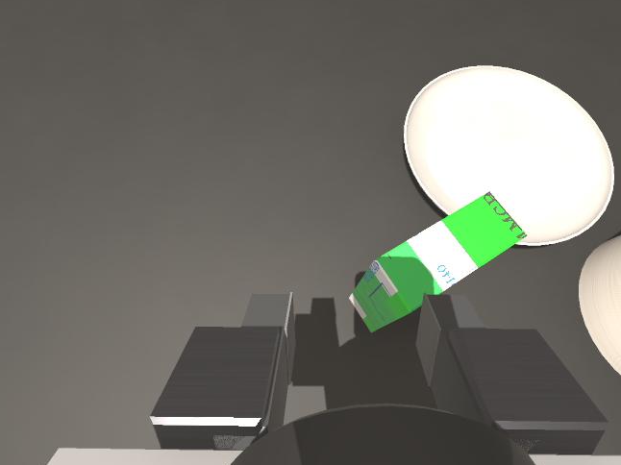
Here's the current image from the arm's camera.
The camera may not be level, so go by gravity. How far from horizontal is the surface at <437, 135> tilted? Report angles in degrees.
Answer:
0
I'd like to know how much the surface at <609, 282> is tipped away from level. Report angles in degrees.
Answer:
90
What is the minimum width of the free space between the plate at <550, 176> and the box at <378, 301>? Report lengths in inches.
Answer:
0.8
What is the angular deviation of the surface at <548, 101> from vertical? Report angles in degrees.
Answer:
57
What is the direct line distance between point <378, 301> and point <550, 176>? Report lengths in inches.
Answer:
7.5
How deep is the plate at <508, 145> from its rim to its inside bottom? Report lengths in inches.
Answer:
0.5
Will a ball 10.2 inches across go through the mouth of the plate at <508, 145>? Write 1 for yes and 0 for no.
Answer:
0
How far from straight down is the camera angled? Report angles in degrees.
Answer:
22
